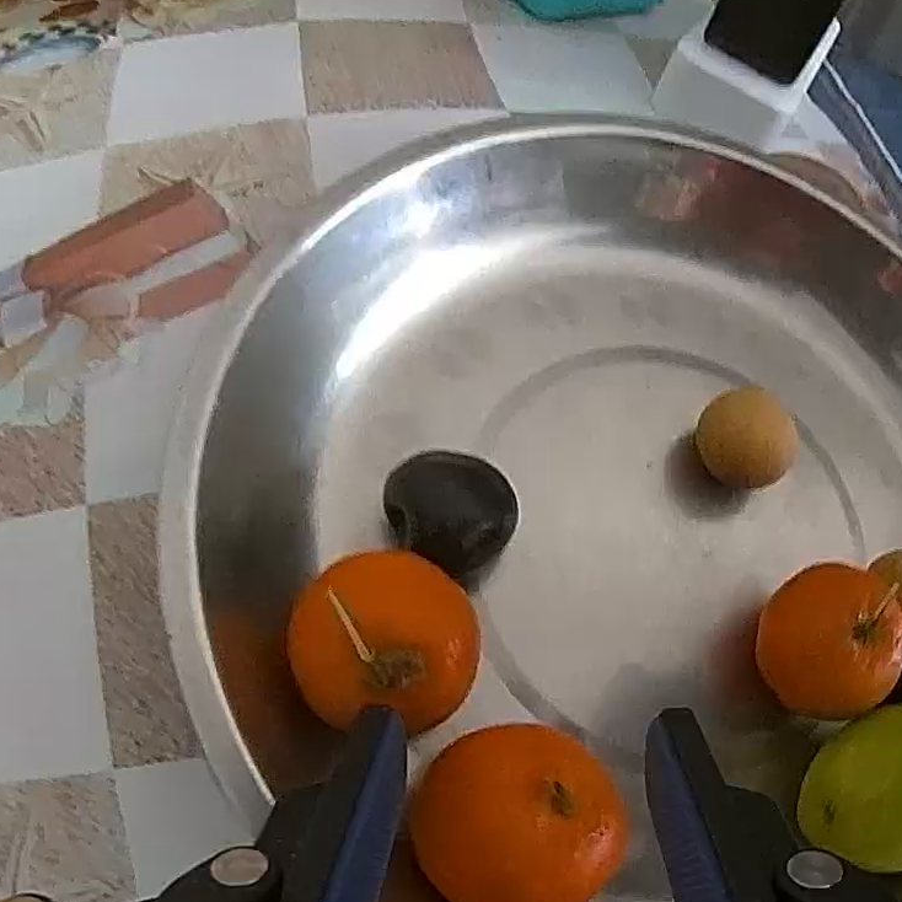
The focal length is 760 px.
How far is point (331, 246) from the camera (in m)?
0.161
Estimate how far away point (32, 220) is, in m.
0.178
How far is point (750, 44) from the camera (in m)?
0.217
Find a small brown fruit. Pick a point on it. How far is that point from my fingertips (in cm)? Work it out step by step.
Where the fingertips would meet: at (516, 723), depth ≈ 13.1 cm
Small brown fruit: at (747, 440), depth ≈ 17.7 cm
Forward = object depth - fingertip depth = 17.7 - 13.1 = 4.6 cm
Right of the fingertips ≈ 5.6 cm
Down from the fingertips ≈ -5.6 cm
Distance = √(forward² + right² + down²) = √(4.6² + 5.6² + (-5.6)²) = 9.2 cm
